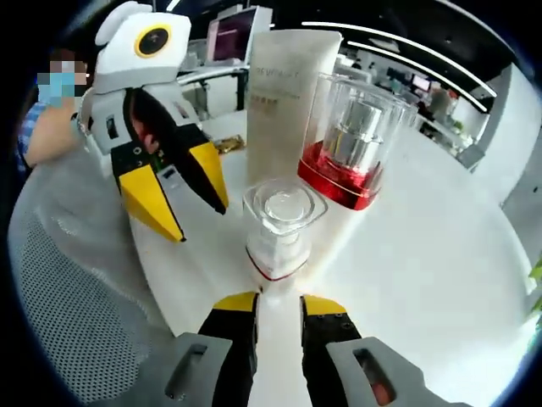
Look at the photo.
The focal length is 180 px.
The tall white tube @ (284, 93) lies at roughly 7.9 centimetres from the camera.
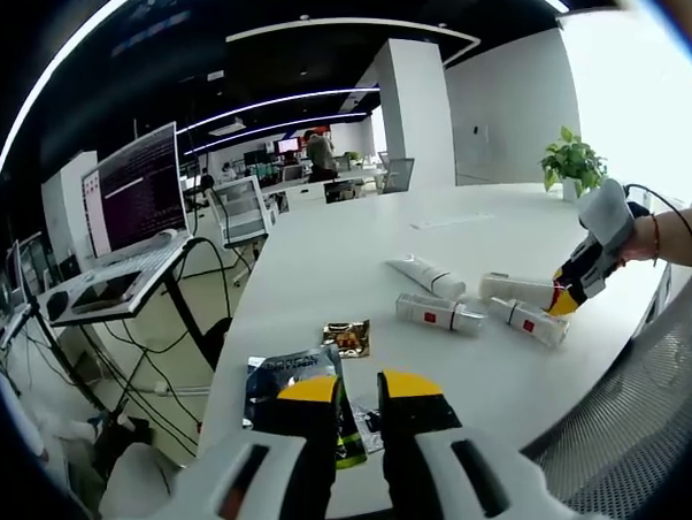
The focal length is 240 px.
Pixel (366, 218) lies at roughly 83.4 centimetres from the camera.
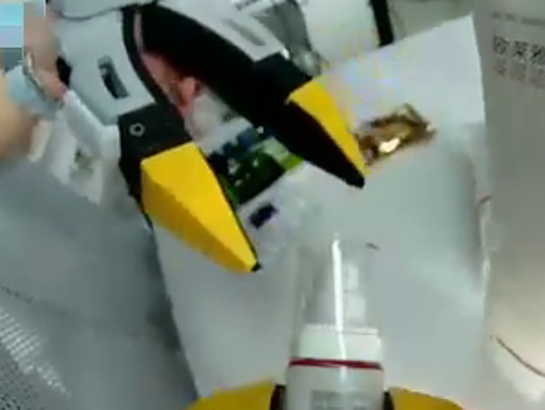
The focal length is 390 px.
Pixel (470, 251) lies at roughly 19.7 centimetres from the camera.
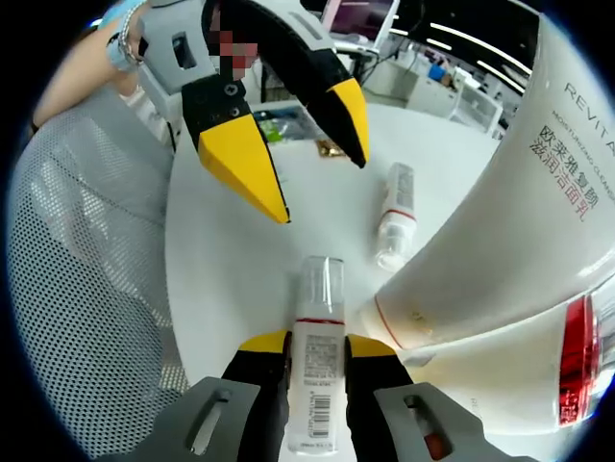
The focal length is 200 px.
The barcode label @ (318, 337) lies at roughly 9.8 centimetres from the camera.
